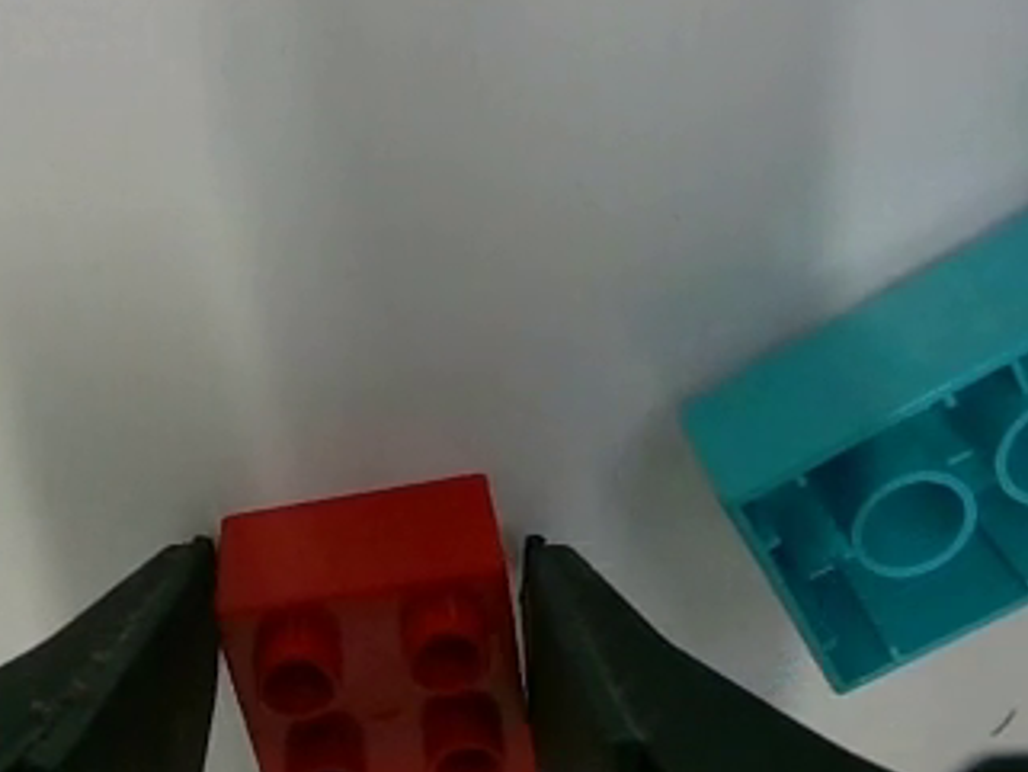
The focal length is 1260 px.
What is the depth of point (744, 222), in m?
0.133
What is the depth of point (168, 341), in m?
0.135
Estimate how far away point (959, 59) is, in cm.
12.6
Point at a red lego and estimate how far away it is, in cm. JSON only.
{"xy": [366, 607], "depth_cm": 13.2}
